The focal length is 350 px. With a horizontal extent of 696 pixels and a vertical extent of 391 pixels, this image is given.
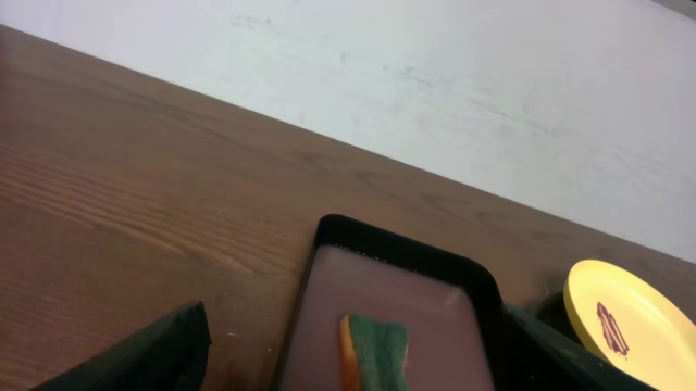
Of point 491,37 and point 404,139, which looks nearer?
point 491,37

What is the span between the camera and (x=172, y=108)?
501 millimetres

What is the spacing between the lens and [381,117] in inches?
22.77

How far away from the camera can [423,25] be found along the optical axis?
1.667 feet

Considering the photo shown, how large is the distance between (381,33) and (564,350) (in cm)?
52.3

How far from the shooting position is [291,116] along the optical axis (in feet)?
1.916

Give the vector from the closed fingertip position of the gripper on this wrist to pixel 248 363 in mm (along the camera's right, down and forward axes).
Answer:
(-70, 83, 149)

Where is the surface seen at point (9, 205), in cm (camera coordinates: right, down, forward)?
(-27.5, 0.8, 28.2)

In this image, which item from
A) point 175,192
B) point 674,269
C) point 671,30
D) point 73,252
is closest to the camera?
point 73,252

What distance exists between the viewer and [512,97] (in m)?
0.553

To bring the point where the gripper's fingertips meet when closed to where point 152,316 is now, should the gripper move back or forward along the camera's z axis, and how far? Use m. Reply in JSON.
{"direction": "forward", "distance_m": 0.153}

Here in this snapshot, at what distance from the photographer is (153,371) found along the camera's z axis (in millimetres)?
71

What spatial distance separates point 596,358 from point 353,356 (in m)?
0.200

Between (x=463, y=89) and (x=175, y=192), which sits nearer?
(x=175, y=192)

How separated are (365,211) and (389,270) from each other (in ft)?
0.335

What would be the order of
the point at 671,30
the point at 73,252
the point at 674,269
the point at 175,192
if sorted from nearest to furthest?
the point at 73,252
the point at 175,192
the point at 671,30
the point at 674,269

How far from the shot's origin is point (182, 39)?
530mm

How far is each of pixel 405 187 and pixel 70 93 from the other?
463 mm

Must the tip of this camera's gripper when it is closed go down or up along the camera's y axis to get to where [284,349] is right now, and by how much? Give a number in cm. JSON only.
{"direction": "down", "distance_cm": 7.8}

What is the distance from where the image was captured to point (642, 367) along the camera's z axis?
36.1 centimetres

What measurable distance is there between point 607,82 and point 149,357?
0.672 m

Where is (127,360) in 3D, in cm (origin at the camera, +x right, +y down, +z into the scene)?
(-4.0, 3.0, 6.3)

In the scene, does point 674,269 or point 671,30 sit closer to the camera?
point 671,30

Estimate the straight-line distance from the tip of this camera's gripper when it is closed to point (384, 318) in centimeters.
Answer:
23.4

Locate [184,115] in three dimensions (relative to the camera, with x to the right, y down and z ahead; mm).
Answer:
(-233, -113, 496)

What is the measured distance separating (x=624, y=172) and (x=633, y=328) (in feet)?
1.062

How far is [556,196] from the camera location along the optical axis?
63.8cm
